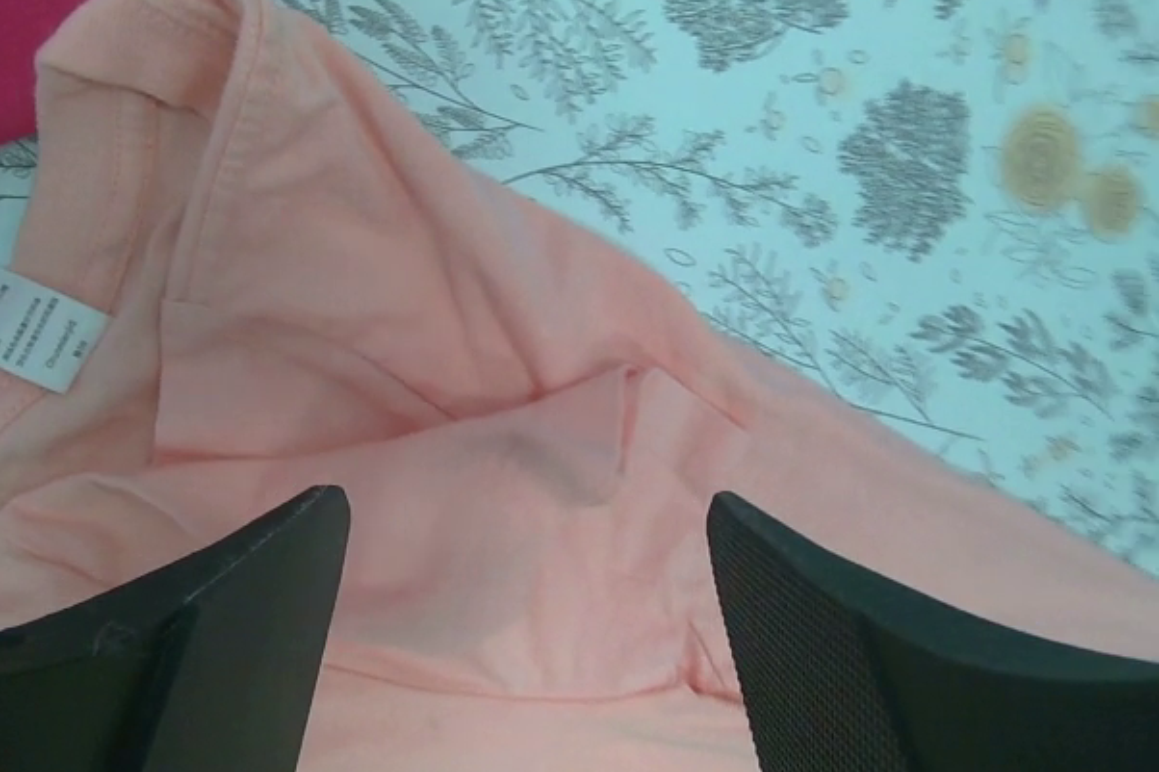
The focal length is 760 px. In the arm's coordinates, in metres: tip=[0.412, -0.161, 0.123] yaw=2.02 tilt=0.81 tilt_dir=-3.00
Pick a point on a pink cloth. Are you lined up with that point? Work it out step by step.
Pink cloth: pixel (343, 312)
Spot straight below the gripper: (430, 436)
Error right in the picture ≈ -0.027 m
Error up in the picture ≈ 0.039 m
Picture right, in the arm's axes = (cos(yaw), sin(yaw)) = (cos(2.02), sin(2.02)) = (-0.434, 0.901)
Picture up, in the arm's axes = (-sin(yaw), cos(yaw)) = (-0.901, -0.434)
Move = error right × picture right + error up × picture up = -0.027 × (-0.434, 0.901) + 0.039 × (-0.901, -0.434) = (-0.023, -0.041) m
Target = tip + move = (0.412, -0.161) + (-0.023, -0.041) = (0.389, -0.202) m
Length of the move = √((-0.023)² + (-0.041)²) = 0.047 m
Lined up (within 0.02 m)? 0.047 ≥ 0.02, so no
